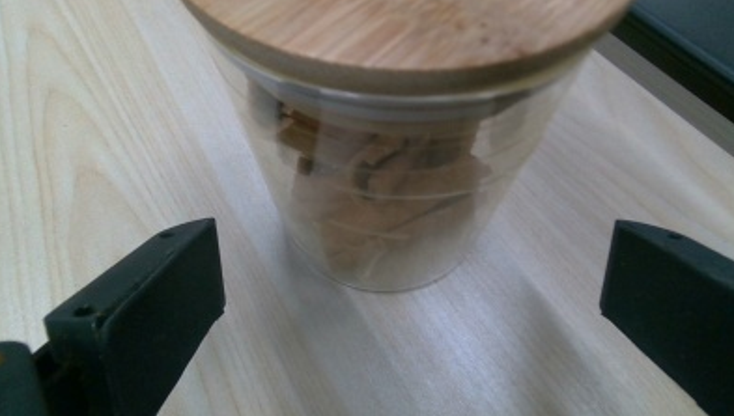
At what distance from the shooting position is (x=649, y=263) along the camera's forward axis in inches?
2.86

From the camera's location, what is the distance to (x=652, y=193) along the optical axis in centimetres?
13.2

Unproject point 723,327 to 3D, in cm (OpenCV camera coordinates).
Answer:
(5.4, 1.8, 6.0)

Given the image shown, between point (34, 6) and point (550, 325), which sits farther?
point (34, 6)

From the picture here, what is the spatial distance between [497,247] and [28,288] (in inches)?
5.43

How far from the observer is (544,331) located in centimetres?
11.2

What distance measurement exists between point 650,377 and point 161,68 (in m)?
0.19

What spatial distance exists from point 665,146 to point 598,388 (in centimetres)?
9.1

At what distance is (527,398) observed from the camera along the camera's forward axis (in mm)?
104

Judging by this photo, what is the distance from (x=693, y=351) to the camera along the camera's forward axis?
6.5 cm

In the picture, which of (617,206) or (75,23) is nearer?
(617,206)

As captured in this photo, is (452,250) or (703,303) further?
(452,250)

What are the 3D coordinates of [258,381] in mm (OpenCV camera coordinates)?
(-28, 45, 106)

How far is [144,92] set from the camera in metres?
0.15

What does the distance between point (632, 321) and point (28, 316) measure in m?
0.15

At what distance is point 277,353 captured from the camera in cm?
11.0

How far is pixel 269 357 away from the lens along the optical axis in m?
0.11

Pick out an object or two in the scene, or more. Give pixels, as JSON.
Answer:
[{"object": "round bamboo lid", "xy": [406, 30]}]
